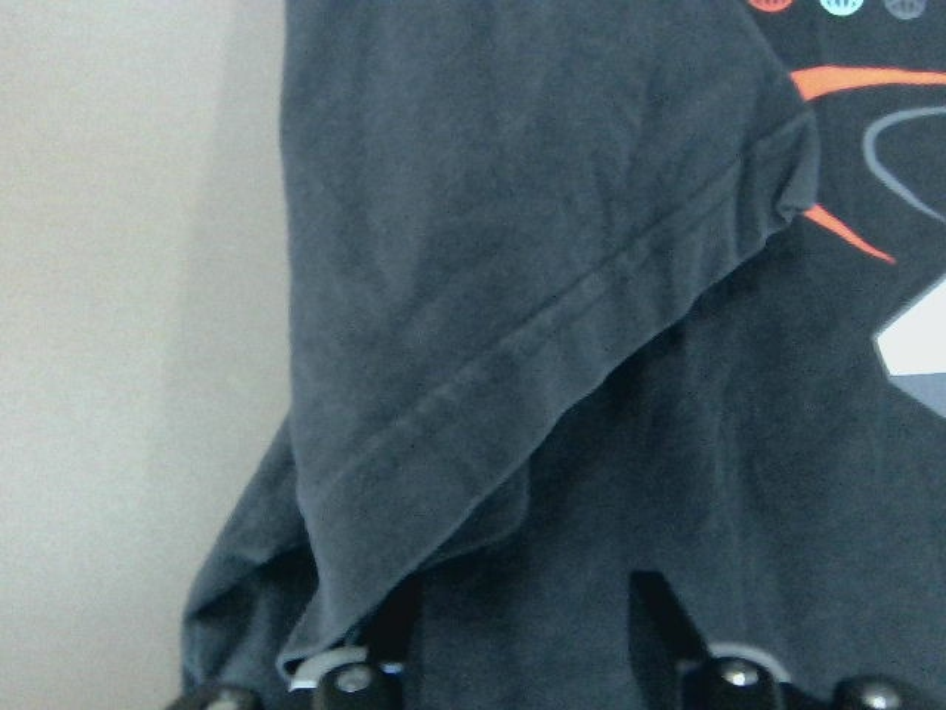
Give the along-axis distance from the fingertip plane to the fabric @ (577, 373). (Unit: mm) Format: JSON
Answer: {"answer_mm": 13}
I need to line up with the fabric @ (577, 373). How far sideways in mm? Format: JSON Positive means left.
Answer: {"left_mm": -12}
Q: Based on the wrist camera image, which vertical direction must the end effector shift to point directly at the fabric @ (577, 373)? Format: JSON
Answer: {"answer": "up"}
